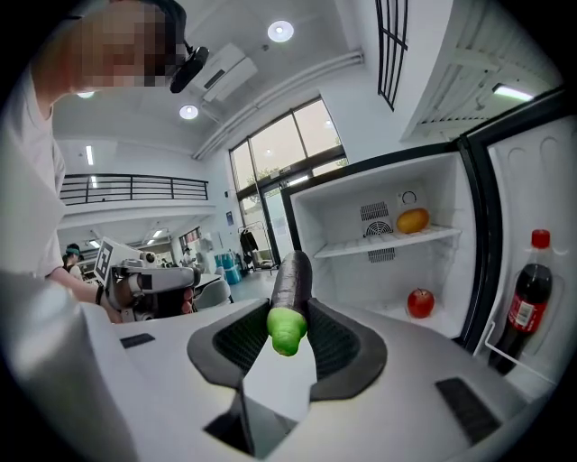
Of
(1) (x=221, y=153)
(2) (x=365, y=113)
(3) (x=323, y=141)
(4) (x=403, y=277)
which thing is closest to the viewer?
(4) (x=403, y=277)

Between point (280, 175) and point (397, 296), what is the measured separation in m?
3.663

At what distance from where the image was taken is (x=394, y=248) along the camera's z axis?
1.248 ft

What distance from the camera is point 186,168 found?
12.260ft

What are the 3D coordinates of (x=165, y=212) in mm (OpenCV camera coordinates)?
(-3560, -548, 3113)

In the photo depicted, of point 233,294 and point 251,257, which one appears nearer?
point 233,294

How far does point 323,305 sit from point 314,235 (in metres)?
0.287

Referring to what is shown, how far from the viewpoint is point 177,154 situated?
3447 mm

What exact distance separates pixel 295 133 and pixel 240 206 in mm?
2724

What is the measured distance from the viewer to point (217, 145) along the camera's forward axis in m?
3.953

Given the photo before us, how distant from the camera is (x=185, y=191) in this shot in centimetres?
369.7

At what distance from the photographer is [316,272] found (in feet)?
1.121

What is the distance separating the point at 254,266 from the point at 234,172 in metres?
3.163

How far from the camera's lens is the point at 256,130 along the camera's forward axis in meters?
3.670

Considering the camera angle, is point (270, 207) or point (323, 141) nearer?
point (323, 141)

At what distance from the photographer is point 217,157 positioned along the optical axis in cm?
408.9

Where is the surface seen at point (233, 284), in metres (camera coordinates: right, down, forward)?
(-1.457, 1.409, 3.330)
